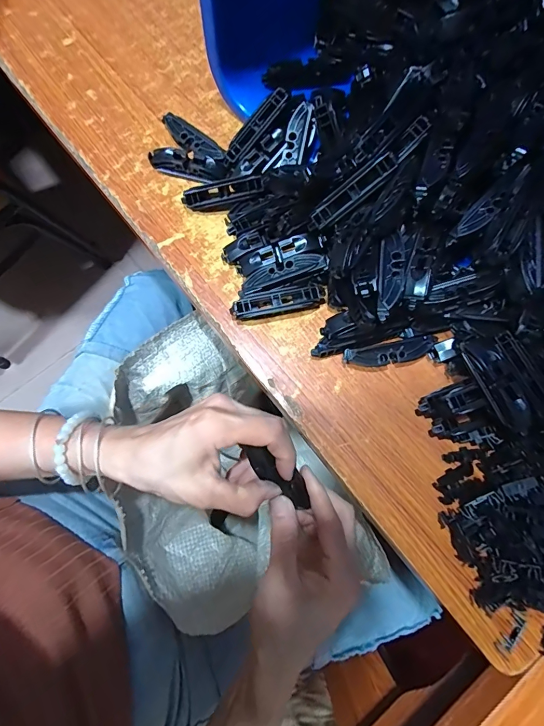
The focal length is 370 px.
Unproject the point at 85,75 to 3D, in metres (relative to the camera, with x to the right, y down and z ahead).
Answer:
(-0.193, -0.298, 0.388)

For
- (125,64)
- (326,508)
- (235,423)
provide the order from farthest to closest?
(125,64), (326,508), (235,423)

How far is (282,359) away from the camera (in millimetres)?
331

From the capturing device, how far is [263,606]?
0.23m

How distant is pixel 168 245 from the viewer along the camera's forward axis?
0.35 metres

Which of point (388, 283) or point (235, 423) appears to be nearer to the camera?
point (235, 423)

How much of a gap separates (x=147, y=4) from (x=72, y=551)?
56.2cm

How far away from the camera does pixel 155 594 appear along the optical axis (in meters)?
0.32

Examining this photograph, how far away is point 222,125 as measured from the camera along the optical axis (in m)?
0.38

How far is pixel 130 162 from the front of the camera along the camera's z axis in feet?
1.21

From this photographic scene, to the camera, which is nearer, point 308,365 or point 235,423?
point 235,423

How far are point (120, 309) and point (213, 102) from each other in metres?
0.28

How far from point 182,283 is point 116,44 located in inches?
11.10

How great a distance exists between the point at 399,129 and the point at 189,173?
0.19 metres

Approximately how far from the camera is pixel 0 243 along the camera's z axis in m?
0.69

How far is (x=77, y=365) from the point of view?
0.48 metres

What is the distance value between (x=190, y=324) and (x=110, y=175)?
0.546 feet

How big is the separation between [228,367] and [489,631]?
34.7 cm

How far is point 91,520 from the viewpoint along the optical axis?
36.8 cm

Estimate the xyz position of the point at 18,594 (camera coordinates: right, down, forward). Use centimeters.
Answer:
(-18.3, 16.7, 27.1)

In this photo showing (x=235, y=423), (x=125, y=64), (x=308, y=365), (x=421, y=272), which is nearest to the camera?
(x=235, y=423)

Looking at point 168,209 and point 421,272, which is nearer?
point 421,272

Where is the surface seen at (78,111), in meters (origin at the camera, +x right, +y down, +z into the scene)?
(-0.196, -0.254, 0.379)
